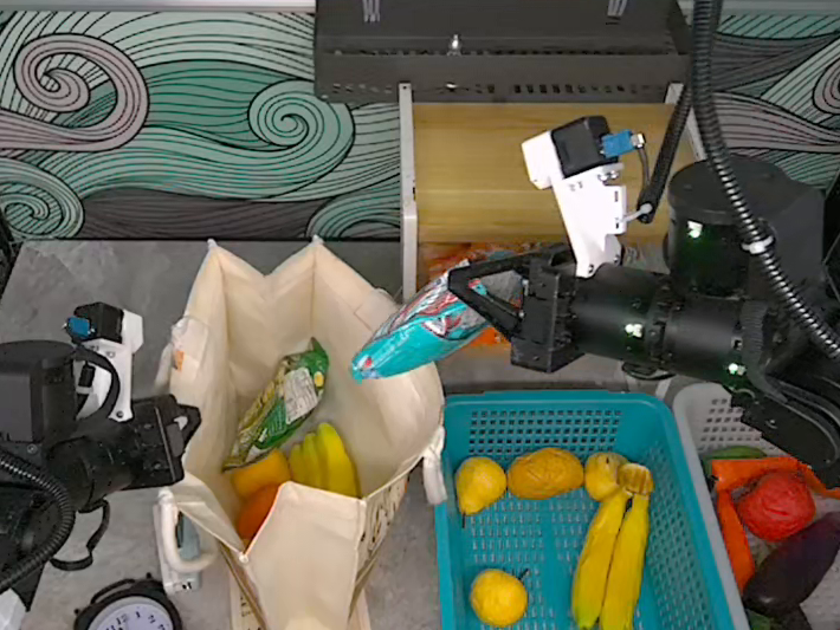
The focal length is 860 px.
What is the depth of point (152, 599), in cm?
86.5
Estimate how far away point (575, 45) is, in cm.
97.2
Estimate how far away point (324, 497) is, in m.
0.67
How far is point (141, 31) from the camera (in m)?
1.03
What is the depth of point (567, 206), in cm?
51.1
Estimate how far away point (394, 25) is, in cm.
97.3
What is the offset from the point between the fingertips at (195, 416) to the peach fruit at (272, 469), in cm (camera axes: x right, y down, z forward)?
4.7, 7.9, 17.6
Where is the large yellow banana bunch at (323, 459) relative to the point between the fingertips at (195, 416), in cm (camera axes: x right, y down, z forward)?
10.3, 6.6, 16.9
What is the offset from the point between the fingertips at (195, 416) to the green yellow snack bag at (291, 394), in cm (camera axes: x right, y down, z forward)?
6.7, -0.2, 18.8
